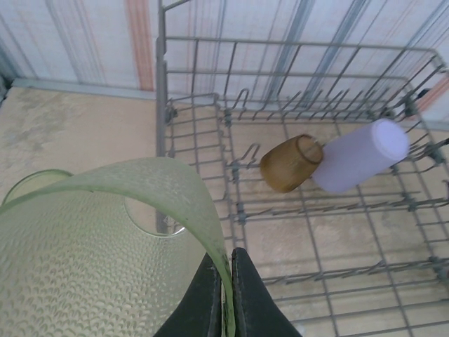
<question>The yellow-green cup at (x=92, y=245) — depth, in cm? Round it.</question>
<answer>Roughly 13 cm.</answer>
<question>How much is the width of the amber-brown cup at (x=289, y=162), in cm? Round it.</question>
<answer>Roughly 7 cm.</answer>
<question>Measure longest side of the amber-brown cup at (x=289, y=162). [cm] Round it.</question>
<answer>Roughly 10 cm.</answer>
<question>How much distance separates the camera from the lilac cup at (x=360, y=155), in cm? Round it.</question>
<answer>Roughly 37 cm.</answer>
